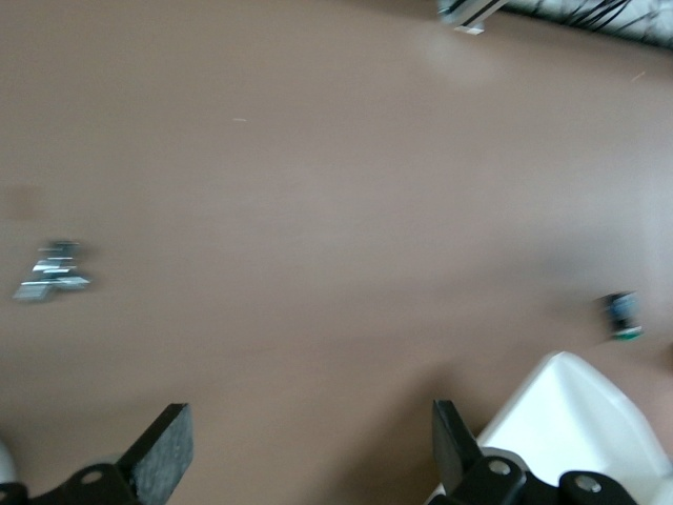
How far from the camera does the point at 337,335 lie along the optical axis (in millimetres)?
497

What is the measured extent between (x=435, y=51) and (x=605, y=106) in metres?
0.391

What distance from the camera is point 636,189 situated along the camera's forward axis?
0.780 meters

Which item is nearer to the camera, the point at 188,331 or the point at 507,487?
the point at 507,487

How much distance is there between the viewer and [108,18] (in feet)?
1.309

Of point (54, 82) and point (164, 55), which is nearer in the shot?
point (54, 82)

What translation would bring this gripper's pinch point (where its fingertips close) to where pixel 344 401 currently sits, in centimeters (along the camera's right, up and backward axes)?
(1.6, -11.4, -33.4)

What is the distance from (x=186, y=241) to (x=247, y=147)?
0.407ft

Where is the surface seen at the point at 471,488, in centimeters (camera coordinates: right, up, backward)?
(3.1, -5.5, -9.6)

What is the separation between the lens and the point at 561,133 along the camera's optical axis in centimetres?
68.8

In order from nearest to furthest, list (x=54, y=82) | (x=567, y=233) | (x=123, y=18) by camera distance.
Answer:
(x=54, y=82)
(x=123, y=18)
(x=567, y=233)

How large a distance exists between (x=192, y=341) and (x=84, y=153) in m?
0.212

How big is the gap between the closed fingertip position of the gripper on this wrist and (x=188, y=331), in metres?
0.299

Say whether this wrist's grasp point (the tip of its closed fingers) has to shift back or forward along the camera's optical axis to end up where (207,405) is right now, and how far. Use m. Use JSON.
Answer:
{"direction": "forward", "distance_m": 0.265}

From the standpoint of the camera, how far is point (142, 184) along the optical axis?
40.8cm

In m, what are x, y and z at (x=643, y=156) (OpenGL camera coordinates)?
(0.594, 0.198, -0.792)

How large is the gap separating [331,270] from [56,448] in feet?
1.057

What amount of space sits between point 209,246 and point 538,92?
583mm

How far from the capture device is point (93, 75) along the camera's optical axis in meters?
0.392

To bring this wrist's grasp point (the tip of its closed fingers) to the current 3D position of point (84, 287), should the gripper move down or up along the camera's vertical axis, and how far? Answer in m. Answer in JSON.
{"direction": "up", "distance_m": 0.033}

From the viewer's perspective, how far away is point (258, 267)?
0.457 metres

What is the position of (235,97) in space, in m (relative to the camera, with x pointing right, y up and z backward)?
(-0.116, 0.177, -0.451)

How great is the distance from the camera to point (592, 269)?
0.714 metres

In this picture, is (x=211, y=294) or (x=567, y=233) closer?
(x=211, y=294)

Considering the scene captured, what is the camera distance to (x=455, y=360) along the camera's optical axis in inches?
22.65

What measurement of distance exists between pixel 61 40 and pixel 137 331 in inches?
11.25

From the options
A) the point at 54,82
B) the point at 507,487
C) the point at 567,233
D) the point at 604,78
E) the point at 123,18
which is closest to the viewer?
the point at 507,487
